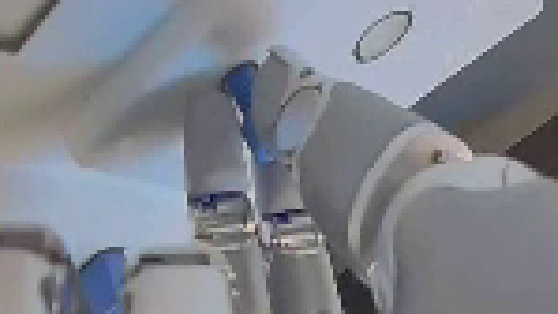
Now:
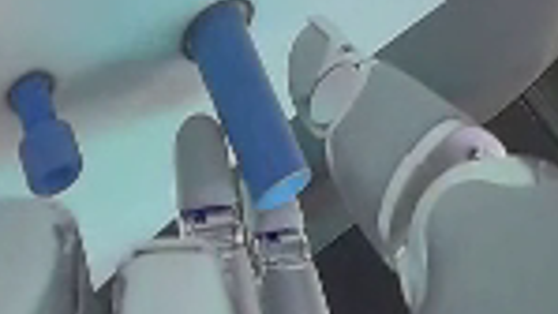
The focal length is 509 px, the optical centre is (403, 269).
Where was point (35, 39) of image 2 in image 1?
[239, 26]
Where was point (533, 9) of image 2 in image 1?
out of view
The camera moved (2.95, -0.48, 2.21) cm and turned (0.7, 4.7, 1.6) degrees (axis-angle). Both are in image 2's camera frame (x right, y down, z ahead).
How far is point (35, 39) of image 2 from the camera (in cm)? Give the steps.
Same point in image 1: (239, 26)
Lens distortion: too large to triangulate
Depth ≈ 8.9 cm
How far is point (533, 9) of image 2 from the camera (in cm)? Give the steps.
Same point in image 1: out of view, so can't triangulate
Depth ≈ 35.5 cm
